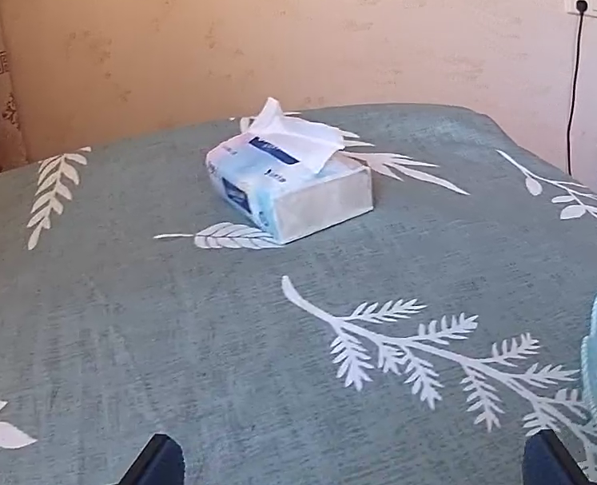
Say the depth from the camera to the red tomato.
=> Not in the image.
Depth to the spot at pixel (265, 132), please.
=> 0.430 m.
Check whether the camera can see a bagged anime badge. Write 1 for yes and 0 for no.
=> 0
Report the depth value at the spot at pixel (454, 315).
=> 0.293 m.
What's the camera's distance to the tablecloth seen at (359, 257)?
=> 0.349 m.
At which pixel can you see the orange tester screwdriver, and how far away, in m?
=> No orange tester screwdriver visible.
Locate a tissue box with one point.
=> (291, 185)
